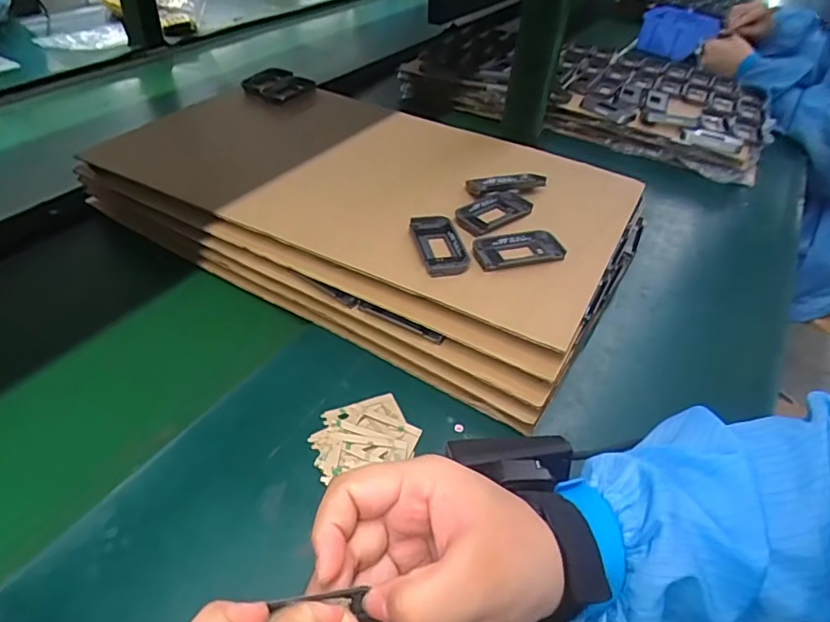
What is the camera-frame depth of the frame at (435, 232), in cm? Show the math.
Edge pixels: (424, 216), (454, 275)
Real size across the line of sight ≈ 5.6 cm
Size in the image = sqrt((454 - 424)^2 + (275 - 216)^2) = 66 px
Focal length ≈ 550 px
Depth = focal length * real size / size in the image = 550 * 5.6 / 66 = 46.7 cm
